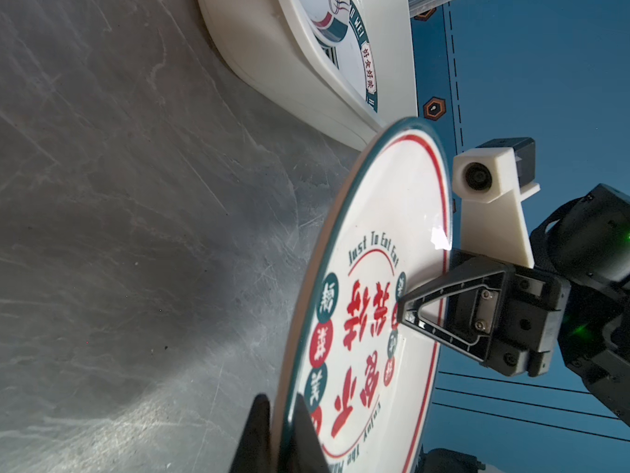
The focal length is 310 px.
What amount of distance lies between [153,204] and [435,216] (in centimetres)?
18.3

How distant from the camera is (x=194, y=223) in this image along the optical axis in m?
0.22

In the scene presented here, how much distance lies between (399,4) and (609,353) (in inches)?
21.92

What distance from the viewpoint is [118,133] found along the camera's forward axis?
174 mm

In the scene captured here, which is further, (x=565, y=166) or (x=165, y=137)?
(x=565, y=166)

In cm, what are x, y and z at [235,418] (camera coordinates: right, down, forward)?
(-6.5, 13.7, 24.7)

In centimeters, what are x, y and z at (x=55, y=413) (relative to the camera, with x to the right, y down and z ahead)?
(-12.6, 8.0, 13.7)

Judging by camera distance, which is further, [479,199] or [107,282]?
[479,199]

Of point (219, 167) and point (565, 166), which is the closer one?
point (219, 167)

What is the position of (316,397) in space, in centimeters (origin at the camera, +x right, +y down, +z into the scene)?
(0.0, 6.0, 12.6)

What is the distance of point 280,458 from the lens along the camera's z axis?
73mm

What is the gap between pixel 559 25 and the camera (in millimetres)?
607

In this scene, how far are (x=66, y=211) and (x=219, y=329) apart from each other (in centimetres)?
13.2

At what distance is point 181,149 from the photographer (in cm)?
21.6

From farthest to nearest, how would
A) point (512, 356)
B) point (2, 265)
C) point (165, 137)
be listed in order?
1. point (512, 356)
2. point (165, 137)
3. point (2, 265)

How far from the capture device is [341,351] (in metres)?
0.14

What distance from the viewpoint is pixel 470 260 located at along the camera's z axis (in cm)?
23.3

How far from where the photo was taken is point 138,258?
0.18 m

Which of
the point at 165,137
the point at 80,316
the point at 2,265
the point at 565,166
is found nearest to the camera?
the point at 2,265

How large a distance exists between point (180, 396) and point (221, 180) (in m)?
0.15

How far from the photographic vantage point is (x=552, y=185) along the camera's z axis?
63.6cm

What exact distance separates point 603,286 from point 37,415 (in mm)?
369

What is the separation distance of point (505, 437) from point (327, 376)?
0.77m
